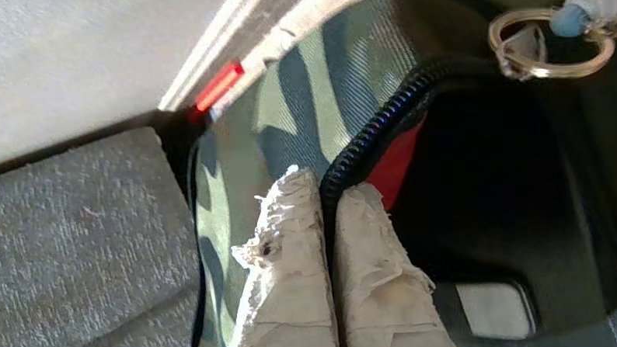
The depth of the point at <7, 293> is fifty-nine centimetres.
The estimated depth of the point at <107, 116> from the camera is sixty-four centimetres.
The point at <149, 251> appears at a camera distance of sixty-eight centimetres.
Along the camera's viewing axis, the point at <83, 313> is sixty-three centimetres out.
Between the point at <171, 26> and the point at <170, 246>, the nearer to the camera turns out to be the point at <171, 26>.
Seen from the camera, the point at <266, 55> lies at a depth of fifty-seven centimetres.
